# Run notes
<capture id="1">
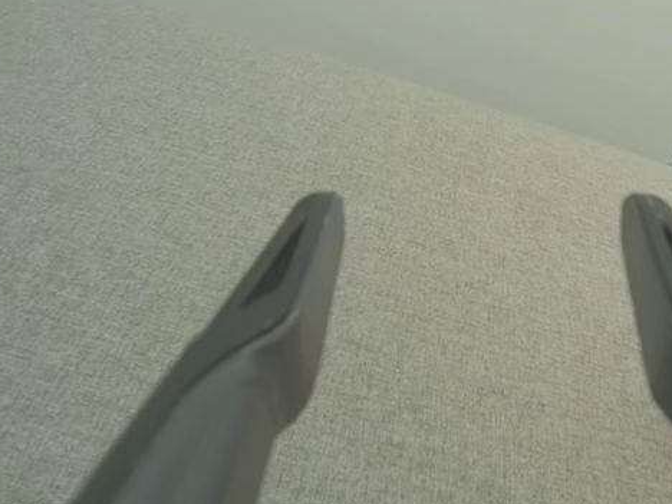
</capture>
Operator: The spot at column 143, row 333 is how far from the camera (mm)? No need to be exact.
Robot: 256 millimetres or so.
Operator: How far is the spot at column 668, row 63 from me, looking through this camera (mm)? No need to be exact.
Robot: Estimated at 698 millimetres.
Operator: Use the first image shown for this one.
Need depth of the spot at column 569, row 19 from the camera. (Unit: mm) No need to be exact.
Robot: 693 millimetres, roughly.
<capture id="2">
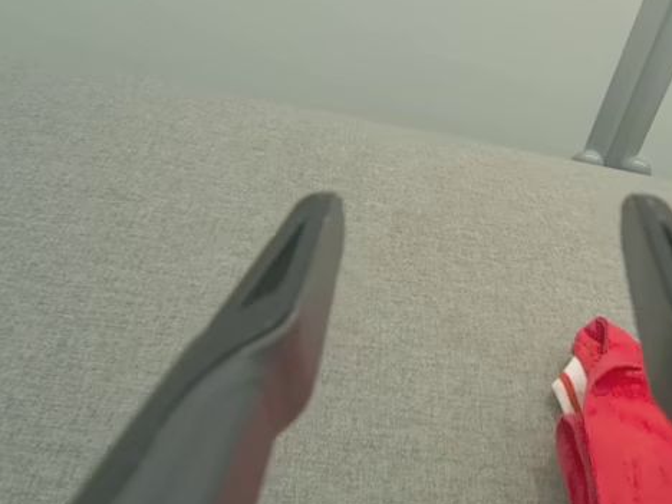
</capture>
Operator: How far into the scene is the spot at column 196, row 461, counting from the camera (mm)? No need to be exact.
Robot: I'd say 70 millimetres.
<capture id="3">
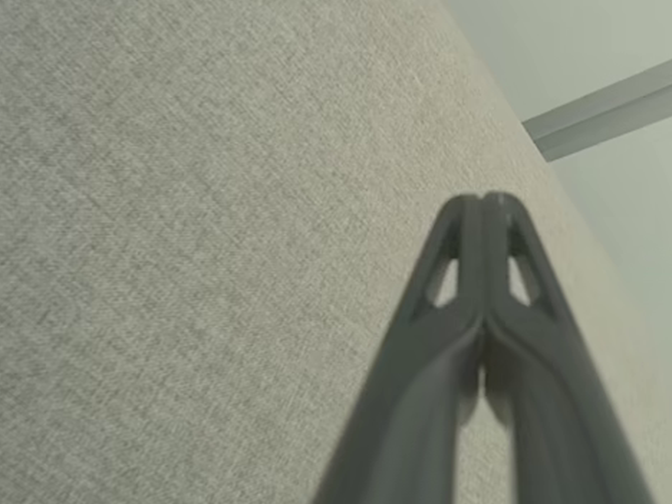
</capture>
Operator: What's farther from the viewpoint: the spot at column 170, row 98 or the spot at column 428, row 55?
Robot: The spot at column 428, row 55 is the more distant one.
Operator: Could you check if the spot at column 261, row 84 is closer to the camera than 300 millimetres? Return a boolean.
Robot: True
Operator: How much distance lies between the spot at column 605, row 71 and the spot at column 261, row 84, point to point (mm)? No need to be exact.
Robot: Straight line: 581 millimetres.
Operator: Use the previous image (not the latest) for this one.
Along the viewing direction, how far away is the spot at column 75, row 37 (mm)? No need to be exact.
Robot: The camera is 749 millimetres from the spot at column 75, row 37.
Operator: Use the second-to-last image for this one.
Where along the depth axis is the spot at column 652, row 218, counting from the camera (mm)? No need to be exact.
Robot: It's roughly 90 millimetres from the lens.
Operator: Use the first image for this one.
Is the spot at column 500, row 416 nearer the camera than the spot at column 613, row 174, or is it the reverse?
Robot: The spot at column 500, row 416 is closer.
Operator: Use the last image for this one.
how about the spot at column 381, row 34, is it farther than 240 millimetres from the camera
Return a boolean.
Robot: True
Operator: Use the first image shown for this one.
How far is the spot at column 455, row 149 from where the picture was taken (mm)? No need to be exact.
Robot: It's 397 millimetres away.
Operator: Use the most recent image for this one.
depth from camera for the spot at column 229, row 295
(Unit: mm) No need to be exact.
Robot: 207 millimetres from the camera.
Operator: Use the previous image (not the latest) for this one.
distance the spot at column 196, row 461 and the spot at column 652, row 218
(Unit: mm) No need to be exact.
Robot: Close to 63 millimetres.
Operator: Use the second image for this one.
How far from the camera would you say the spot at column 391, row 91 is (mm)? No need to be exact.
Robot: 752 millimetres from the camera.
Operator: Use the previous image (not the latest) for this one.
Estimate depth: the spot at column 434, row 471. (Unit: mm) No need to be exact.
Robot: Around 247 millimetres.
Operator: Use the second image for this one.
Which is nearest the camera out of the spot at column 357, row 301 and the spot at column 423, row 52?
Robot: The spot at column 357, row 301, it seems.
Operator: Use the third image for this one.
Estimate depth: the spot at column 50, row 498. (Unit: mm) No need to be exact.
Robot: I'd say 163 millimetres.
